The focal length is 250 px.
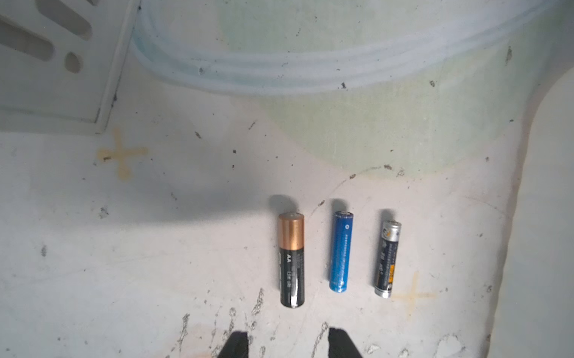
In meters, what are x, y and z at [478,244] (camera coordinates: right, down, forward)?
(0.121, 0.039, 0.159)

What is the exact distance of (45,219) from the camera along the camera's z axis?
0.130 meters

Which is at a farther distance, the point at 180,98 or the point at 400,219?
the point at 400,219

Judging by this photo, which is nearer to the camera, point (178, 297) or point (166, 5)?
point (166, 5)

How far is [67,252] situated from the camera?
0.439ft

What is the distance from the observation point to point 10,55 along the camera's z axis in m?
0.073

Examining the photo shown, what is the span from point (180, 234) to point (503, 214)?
7.65 inches

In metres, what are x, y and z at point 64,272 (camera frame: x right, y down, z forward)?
(-0.119, 0.047, 0.135)

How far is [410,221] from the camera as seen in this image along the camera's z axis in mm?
152

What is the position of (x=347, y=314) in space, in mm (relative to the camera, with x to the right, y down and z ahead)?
(38, 80, 157)

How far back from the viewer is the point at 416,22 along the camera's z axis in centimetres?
13.4

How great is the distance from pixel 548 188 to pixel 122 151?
0.220 meters

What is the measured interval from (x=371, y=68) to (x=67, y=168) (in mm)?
162

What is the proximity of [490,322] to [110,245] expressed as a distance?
0.793 feet

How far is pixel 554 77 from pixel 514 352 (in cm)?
15.1

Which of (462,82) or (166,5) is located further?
(462,82)

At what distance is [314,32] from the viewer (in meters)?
0.130

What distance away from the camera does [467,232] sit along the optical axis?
15.7 cm

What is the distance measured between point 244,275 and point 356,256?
0.067 metres

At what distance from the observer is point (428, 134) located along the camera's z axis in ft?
0.474

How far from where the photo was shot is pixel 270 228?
143 mm
